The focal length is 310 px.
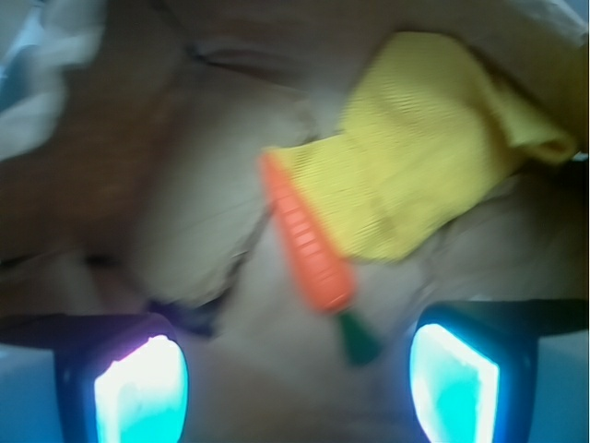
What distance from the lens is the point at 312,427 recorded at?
0.17 m

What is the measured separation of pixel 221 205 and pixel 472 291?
0.523 ft

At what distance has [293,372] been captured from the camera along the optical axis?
0.593ft

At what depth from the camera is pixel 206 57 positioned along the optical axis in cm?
20.8

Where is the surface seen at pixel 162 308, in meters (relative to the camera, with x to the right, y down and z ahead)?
(-0.075, 0.053, 0.192)

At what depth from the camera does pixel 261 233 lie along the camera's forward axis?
196mm

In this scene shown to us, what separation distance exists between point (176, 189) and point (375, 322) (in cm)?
15.4

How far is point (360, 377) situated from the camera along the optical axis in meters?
0.17

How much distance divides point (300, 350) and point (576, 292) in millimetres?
162

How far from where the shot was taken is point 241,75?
0.678 feet

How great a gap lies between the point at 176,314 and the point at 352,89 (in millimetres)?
179

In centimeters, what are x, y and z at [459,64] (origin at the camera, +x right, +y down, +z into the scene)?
(9.3, -8.4, 15.0)

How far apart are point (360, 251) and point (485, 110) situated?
0.10 metres

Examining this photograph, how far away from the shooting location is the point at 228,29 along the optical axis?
7.35 inches

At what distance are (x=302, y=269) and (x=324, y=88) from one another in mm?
116

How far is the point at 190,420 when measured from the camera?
0.18m

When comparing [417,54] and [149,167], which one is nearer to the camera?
[417,54]

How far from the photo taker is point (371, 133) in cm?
18.2

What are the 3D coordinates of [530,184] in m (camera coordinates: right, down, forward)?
(0.145, -0.024, 0.167)
